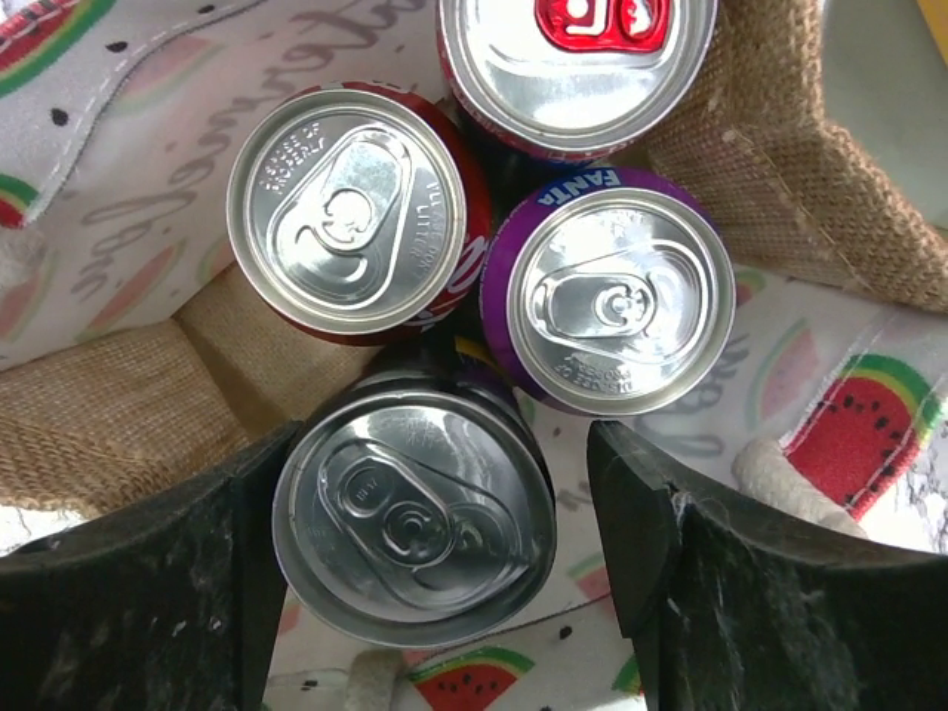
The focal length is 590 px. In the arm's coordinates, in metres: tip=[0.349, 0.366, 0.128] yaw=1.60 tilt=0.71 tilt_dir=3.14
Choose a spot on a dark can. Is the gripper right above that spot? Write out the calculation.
Dark can: pixel (416, 522)
Where the gripper would land: (450, 429)
Offset right in the picture: about -0.006 m
Offset up in the picture: about -0.006 m
Picture right, in the arm's axes = (cos(yaw), sin(yaw)) = (cos(1.60), sin(1.60)) = (-0.029, 1.000)
Picture up, in the arm's axes = (-sin(yaw), cos(yaw)) = (-1.000, -0.029)
Move = offset right * picture right + offset up * picture up = -0.006 * (-0.029, 1.000) + (-0.006) * (-1.000, -0.029) = (0.006, -0.006) m
New position = tip + move = (0.349, 0.366) + (0.006, -0.006) = (0.355, 0.360) m
Length of the move = sqrt(0.006^2 + (-0.006)^2) = 0.008 m
Lined up (within 0.02 m)? 0.008 < 0.02, so yes
